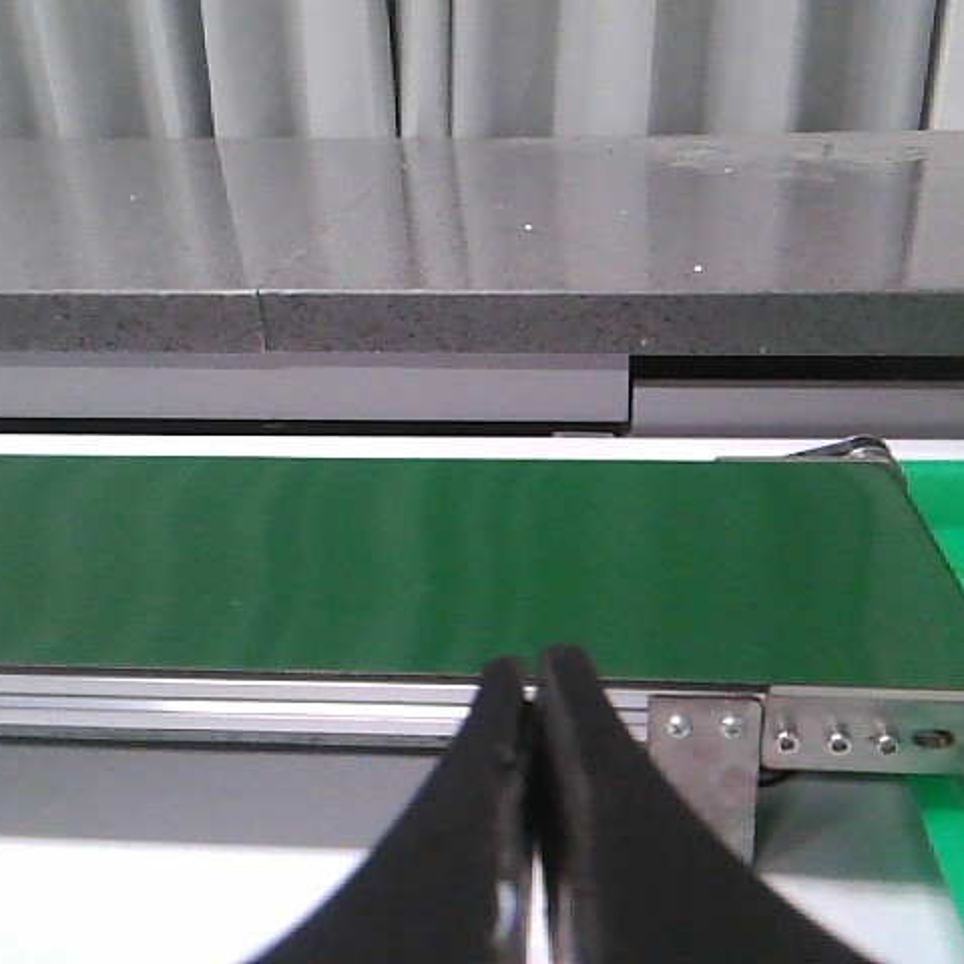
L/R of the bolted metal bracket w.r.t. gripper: right
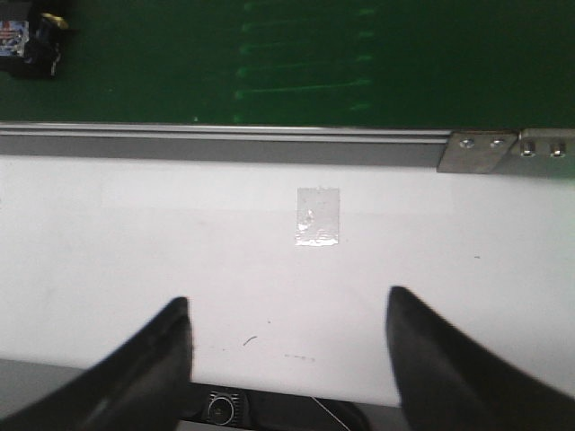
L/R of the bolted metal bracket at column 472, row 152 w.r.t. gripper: right
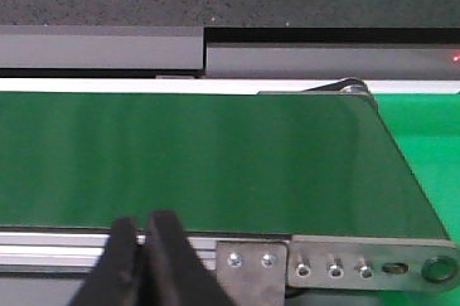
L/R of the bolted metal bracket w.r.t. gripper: right
